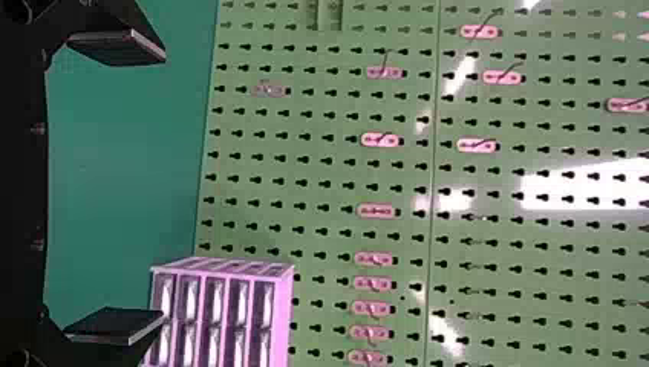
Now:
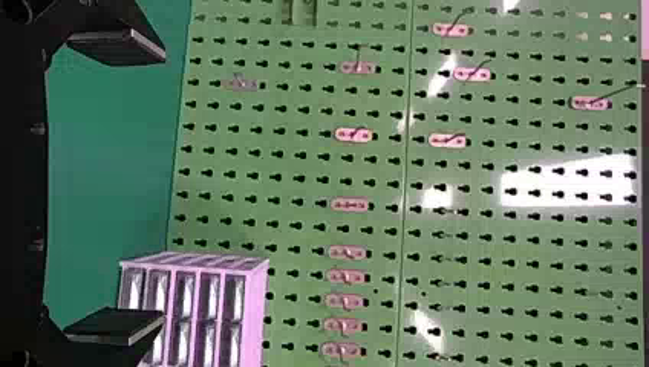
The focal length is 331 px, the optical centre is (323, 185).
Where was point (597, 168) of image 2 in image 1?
[636, 173]
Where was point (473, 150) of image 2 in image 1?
[503, 155]
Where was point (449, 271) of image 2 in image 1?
[478, 279]
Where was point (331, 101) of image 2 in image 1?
[356, 106]
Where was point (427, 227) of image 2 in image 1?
[455, 233]
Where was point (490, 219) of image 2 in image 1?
[521, 226]
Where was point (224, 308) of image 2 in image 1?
[253, 314]
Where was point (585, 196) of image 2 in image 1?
[622, 202]
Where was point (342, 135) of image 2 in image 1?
[368, 140]
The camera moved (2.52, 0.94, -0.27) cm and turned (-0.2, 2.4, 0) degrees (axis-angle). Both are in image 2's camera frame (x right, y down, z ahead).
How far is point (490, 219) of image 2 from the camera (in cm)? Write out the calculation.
Same point in image 1: (521, 226)
Lens distortion: small
Without the rotation = (521, 226) rotated by (0.2, -2.4, 0) degrees = (503, 224)
Disparity in x = 503 - 490 = 13 px
Pixels from centre = 503 - 323 = 180 px
Depth = (focal length * move right - pixels from centre * move ahead) / disparity = (331 * 2.52 - 180 * (-0.27)) / 13 = (834.12 - (-48.6)) / 13 = 882.72 / 13 = 67.9 cm
